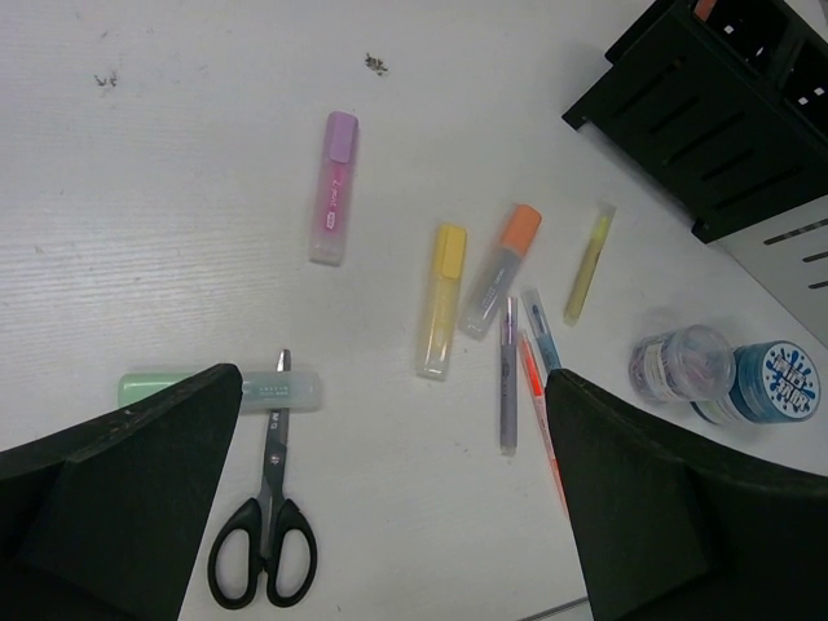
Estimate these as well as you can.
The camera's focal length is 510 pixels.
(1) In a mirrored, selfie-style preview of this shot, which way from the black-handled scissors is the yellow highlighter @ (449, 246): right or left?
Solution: Left
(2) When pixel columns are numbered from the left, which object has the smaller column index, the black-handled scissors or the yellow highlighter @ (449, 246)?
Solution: The black-handled scissors
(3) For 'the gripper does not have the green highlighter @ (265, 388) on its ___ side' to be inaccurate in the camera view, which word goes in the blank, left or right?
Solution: Left
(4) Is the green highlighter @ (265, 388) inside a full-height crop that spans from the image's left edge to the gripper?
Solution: Yes
